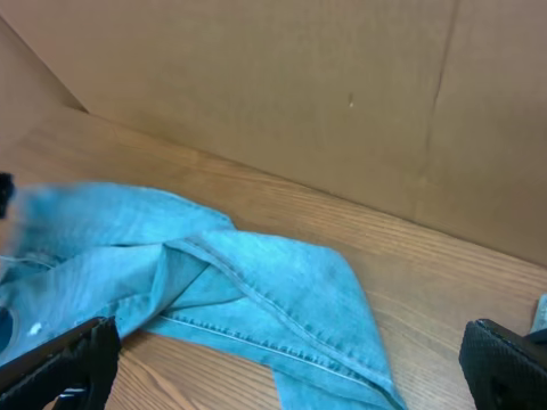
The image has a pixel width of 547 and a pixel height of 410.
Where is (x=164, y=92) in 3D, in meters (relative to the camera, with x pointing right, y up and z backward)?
(-0.195, 0.202, -0.672)

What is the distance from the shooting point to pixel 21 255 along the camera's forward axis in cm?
68.3

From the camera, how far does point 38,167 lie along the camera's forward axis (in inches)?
34.32

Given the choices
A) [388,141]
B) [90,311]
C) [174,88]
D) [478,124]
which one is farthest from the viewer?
[174,88]

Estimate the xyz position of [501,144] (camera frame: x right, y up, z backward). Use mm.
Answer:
(249, 66, -389)

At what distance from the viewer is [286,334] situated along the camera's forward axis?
0.509 meters

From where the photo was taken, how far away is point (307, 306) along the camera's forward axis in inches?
19.96

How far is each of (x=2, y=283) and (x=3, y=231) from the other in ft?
0.640

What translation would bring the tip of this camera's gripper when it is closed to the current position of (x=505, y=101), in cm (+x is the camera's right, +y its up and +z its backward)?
(22.3, 13.5, -25.4)

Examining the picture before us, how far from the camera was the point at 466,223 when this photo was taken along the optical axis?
0.520 metres

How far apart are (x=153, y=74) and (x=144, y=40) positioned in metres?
0.072

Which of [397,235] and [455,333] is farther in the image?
[397,235]

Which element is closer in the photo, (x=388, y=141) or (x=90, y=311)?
(x=388, y=141)

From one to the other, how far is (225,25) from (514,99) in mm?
341

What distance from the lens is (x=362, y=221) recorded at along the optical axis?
0.602 metres

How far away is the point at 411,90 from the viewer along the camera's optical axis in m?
0.396

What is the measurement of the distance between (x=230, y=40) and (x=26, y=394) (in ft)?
1.578

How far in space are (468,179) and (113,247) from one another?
544mm

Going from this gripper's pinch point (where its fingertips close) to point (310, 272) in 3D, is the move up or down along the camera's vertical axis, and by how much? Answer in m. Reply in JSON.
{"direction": "down", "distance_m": 0.062}

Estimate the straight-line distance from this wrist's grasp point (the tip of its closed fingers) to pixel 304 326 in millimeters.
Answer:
423

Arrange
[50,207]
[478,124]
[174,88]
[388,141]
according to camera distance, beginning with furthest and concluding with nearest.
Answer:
1. [50,207]
2. [174,88]
3. [388,141]
4. [478,124]

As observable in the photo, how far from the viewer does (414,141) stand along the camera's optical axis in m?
0.453

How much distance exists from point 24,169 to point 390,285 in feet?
2.793

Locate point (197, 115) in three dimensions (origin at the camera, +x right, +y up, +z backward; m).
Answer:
(-0.136, 0.162, -0.674)

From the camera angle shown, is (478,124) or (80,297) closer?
(478,124)

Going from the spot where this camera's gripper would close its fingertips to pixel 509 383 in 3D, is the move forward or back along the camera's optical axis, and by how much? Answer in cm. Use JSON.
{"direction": "back", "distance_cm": 2.0}

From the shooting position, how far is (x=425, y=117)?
415 millimetres
